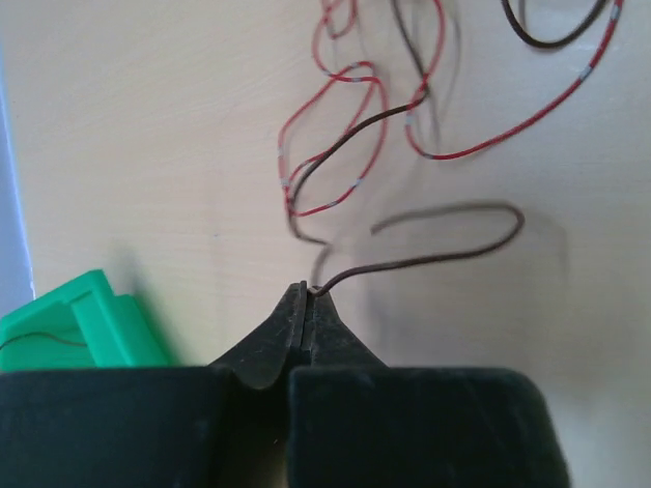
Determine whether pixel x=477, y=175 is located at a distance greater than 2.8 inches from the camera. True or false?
True
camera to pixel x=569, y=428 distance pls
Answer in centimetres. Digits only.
12.6
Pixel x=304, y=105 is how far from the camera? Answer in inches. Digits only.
7.0
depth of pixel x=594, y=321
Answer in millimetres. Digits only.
118
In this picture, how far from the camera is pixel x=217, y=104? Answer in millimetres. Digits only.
216
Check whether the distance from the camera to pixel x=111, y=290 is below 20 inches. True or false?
True
